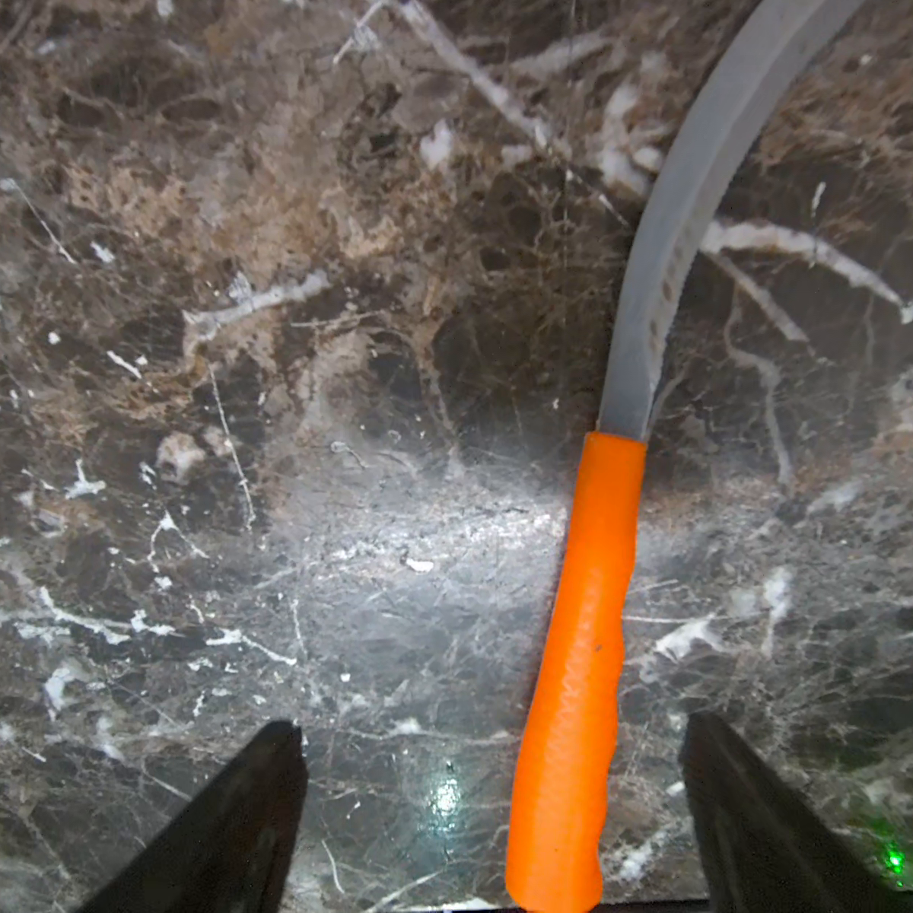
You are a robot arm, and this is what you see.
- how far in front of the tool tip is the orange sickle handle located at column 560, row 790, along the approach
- 0.031 meters
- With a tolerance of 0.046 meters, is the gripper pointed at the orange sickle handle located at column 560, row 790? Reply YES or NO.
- NO
